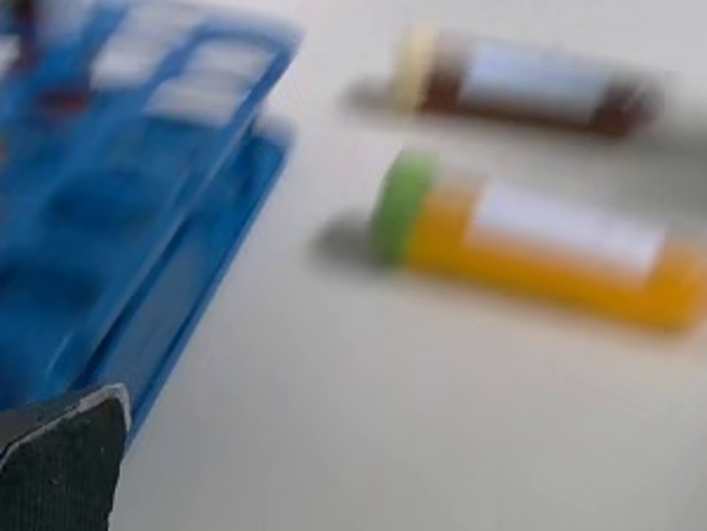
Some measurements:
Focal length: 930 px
With the surface at <31, 88> set to zero depth, the surface at <611, 76> sits at 0.111 metres.
Weighing the surface at <3, 90> against the surface at <670, 153> for camera distance, the nearer is the surface at <3, 90>.
Relative to the camera, the surface at <240, 95> sits at a depth of 0.290 metres.
The surface at <393, 217> appears at a camera distance of 0.283 metres.
The camera's distance to the surface at <243, 344> comes out to 0.261 metres.
